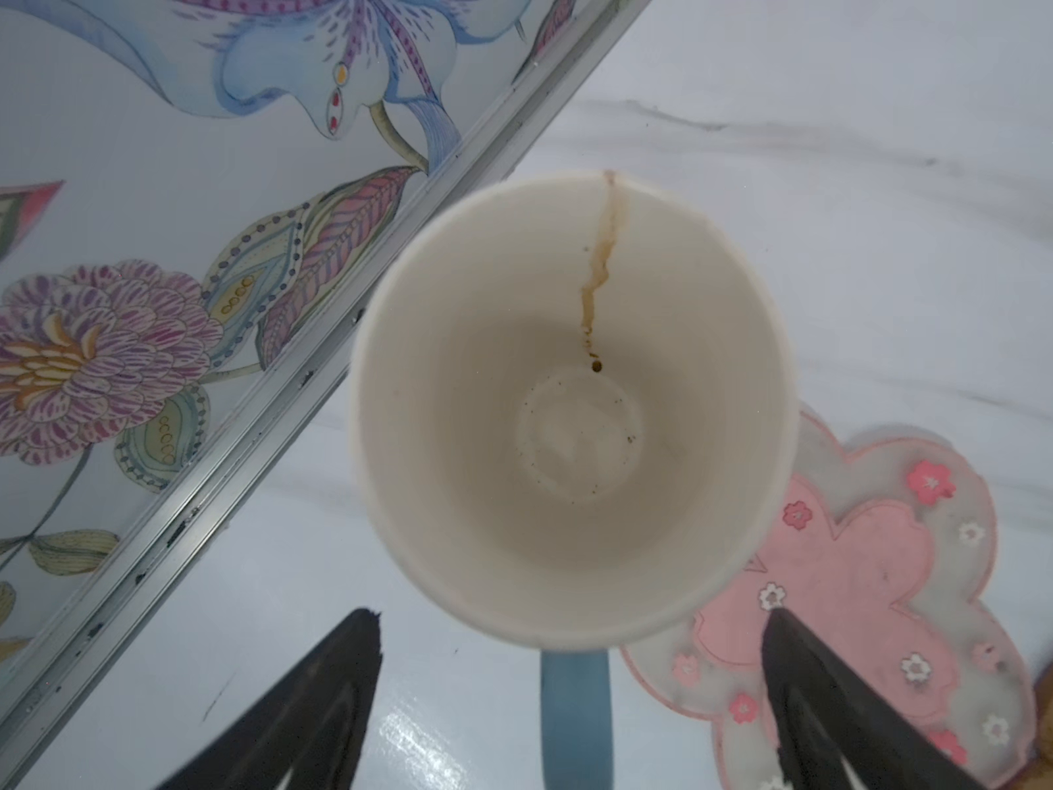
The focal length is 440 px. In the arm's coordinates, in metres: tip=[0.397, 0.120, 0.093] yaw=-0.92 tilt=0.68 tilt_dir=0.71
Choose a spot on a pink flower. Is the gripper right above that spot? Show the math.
Pink flower: at (66, 366)
Where the gripper would land: (567, 640)
Offset right in the image ~ -0.194 m
Offset up in the image ~ 0.074 m
Image right, in the arm's axes = (cos(yaw), sin(yaw)) = (cos(-0.92), sin(-0.92)) = (0.606, -0.796)
Image up, in the arm's axes = (-sin(yaw), cos(yaw)) = (0.796, 0.606)
Move = offset right * image right + offset up * image up = -0.194 * (0.606, -0.796) + 0.074 * (0.796, 0.606) = (-0.059, 0.199) m
Goal = tip + move = (0.397, 0.120) + (-0.059, 0.199) = (0.338, 0.319) m
Distance to move = sqrt((-0.059)**2 + 0.199**2) = 0.208 m
Lined up (within 0.02 m)? 0.208 >= 0.02, so no
